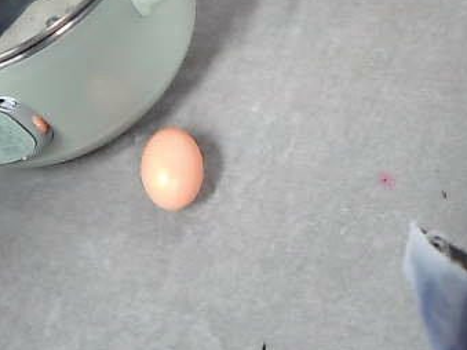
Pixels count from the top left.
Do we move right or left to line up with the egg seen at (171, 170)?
Left
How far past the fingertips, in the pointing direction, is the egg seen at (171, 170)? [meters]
0.254 m
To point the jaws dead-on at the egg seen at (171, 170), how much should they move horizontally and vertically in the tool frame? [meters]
0.023 m to the left and 0.105 m down
